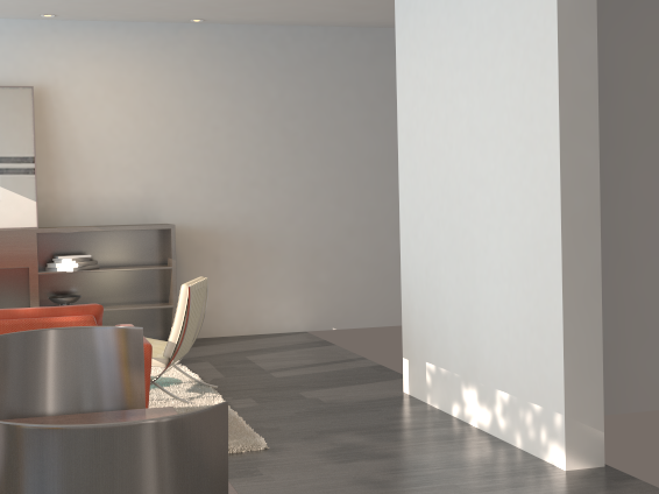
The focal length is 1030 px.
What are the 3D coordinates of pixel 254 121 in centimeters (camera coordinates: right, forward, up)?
(-76, 1045, 127)

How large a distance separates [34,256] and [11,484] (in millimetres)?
7533

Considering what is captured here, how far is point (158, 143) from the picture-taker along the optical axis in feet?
33.4

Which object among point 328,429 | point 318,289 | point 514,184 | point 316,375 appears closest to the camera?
point 514,184

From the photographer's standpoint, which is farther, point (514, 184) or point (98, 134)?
point (98, 134)

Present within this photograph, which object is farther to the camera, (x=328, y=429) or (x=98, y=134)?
(x=98, y=134)

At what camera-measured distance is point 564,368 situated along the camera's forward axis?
5118mm

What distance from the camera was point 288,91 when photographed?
10.5 m

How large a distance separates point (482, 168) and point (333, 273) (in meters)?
4.97

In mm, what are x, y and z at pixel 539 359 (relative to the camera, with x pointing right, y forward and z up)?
(1085, 5352, -579)

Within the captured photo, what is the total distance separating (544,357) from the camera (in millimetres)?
5303

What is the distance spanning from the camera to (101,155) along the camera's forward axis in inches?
395

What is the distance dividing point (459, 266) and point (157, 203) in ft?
15.4

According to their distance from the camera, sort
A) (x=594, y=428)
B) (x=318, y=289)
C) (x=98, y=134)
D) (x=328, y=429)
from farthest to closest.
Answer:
(x=318, y=289)
(x=98, y=134)
(x=328, y=429)
(x=594, y=428)

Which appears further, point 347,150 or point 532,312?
point 347,150

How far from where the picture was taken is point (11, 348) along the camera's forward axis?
334 centimetres

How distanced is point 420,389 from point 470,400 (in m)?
0.81

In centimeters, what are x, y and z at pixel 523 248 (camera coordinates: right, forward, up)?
(103, 547, -1)

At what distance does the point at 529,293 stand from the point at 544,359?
362 mm

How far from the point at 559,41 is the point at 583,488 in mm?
2139

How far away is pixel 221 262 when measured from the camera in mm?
10411

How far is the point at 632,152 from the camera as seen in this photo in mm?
6373

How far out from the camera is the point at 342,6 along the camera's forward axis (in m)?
9.53
